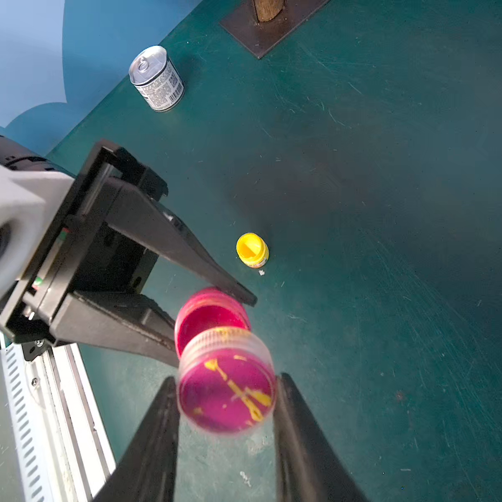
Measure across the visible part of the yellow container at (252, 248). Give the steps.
Real span ~ 4.1 cm
Edges: (239, 237), (265, 263)
Apparent span = sqrt((265 - 239)**2 + (263 - 237)**2) = 37 px
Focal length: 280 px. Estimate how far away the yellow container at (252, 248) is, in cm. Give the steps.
Depth = focal length * real span / apparent span = 280 * 4.1 / 37 = 31.0 cm
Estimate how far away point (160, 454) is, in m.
0.067
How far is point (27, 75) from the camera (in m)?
0.536
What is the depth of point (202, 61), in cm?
52.1
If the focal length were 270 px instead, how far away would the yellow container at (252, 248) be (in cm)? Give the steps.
Depth = focal length * real span / apparent span = 270 * 4.1 / 37 = 29.9 cm
